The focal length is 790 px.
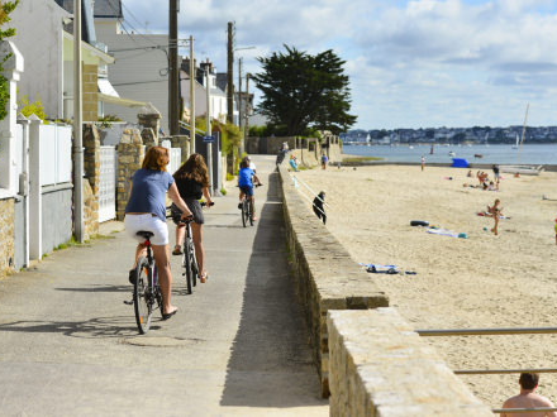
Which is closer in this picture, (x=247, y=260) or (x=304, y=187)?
(x=247, y=260)

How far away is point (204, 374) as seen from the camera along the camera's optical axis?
254 inches

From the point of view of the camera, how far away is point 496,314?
51.0ft

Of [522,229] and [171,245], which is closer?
[171,245]

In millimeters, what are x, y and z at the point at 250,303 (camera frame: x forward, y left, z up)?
(9598, 343, -1155)

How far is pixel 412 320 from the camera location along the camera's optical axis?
14.3 metres

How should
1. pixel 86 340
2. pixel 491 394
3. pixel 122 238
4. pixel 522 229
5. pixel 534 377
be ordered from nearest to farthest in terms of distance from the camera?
pixel 534 377 < pixel 86 340 < pixel 491 394 < pixel 122 238 < pixel 522 229

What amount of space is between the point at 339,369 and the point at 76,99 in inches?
463

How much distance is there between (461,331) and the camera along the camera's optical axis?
4.62m

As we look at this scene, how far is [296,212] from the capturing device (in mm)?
14795

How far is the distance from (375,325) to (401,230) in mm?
26594

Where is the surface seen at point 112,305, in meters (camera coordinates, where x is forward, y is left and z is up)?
(9.24, 1.92, -1.12)

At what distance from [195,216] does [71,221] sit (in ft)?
17.2

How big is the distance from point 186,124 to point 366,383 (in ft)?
143

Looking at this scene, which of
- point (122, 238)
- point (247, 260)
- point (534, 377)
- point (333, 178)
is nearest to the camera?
point (534, 377)

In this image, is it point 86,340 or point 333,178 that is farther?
point 333,178

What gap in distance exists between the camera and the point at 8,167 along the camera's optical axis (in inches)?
427

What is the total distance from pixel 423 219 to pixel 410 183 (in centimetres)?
2588

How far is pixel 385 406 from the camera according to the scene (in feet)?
9.51

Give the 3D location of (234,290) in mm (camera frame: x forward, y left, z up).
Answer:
(10608, 581, -1089)

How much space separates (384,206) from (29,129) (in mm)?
30349

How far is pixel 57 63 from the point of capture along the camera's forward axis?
27214mm

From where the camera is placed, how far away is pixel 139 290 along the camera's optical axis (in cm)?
768
